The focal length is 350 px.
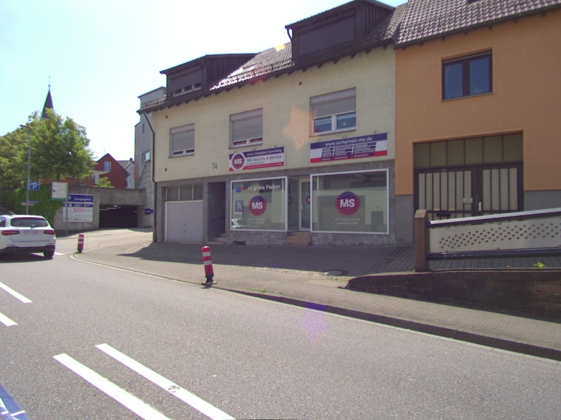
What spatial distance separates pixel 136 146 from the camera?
41.7 metres

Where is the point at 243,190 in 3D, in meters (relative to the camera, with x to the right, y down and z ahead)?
(-1.76, -0.89, 16.38)

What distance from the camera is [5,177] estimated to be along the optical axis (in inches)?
1454

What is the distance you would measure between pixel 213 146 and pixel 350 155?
6.74m

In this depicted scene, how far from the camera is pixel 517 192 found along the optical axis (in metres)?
10.2

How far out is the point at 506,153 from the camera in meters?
10.3

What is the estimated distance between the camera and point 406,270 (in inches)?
343

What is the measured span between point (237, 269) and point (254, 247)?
4.23 m

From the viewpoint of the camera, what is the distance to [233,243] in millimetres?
15496

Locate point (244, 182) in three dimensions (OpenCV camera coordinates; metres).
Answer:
(-1.56, -1.15, 15.25)

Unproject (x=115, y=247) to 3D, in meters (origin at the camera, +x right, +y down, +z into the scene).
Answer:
(-9.25, 2.05, 19.24)

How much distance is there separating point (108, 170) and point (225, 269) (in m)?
68.0

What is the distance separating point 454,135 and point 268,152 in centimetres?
682

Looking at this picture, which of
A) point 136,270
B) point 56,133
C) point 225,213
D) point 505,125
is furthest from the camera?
point 56,133

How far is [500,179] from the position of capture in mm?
10403

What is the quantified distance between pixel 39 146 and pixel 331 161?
25886 millimetres

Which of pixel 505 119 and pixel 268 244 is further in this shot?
pixel 268 244

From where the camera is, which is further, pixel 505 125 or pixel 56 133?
pixel 56 133

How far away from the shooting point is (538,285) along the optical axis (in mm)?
5197

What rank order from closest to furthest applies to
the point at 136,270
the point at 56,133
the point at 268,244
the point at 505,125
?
the point at 505,125
the point at 136,270
the point at 268,244
the point at 56,133

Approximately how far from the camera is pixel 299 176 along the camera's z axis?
1377 centimetres

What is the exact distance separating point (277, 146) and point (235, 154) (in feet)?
7.39
